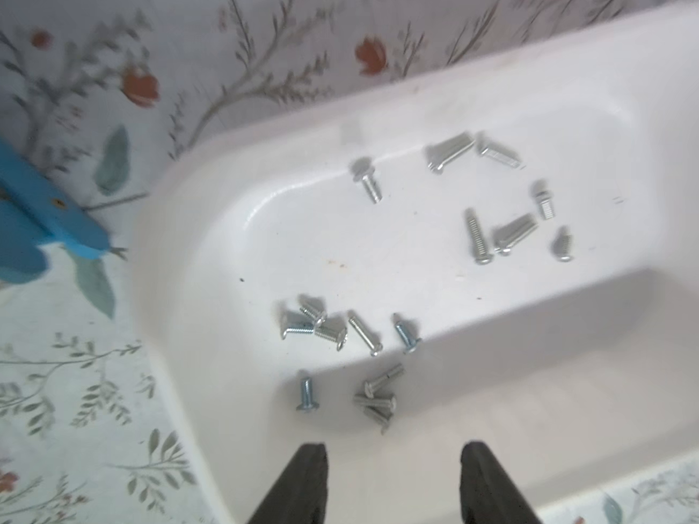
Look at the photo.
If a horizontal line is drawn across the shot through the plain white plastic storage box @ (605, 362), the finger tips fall below it.
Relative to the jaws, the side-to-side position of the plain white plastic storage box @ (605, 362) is 11 centimeters to the right.
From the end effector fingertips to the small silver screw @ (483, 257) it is 10 centimeters.
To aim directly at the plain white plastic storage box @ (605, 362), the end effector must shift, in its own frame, down.
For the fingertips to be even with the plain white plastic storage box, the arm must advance 9 centimeters.
